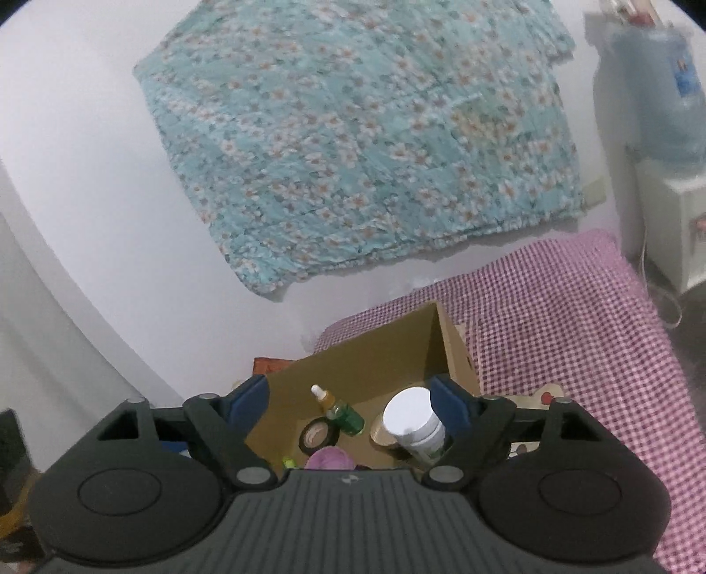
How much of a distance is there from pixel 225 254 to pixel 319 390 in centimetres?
90.4

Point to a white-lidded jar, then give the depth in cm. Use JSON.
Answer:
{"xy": [413, 422], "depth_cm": 25.3}

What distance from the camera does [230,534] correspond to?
3.8 cm

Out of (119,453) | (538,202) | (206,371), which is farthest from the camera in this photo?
(206,371)

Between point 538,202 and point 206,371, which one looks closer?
point 538,202

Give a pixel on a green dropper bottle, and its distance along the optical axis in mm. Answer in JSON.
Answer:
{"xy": [342, 411], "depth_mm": 391}

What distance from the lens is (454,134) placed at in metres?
0.76

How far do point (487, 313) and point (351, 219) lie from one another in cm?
64.1

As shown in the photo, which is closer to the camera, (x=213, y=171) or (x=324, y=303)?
(x=213, y=171)

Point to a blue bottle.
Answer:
(653,111)

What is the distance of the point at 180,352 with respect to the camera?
2.824 ft

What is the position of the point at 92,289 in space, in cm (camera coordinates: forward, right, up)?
(67.3, -69.3, 2.0)

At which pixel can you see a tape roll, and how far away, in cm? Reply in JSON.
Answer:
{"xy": [319, 435], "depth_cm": 43.4}

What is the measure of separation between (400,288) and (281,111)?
2.300 feet

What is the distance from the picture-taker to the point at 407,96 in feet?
2.37

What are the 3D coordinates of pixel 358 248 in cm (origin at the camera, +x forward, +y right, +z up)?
(104.7, 2.7, 15.8)

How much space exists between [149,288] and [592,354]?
1.03 metres

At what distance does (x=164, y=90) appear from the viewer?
31.88 inches

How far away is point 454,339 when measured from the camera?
1.046ft

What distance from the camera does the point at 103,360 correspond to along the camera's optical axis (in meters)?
0.88

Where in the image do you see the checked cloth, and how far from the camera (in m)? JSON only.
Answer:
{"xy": [574, 318], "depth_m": 0.329}

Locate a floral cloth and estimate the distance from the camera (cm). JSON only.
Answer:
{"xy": [362, 133], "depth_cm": 81.4}

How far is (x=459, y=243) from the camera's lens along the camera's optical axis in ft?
3.17
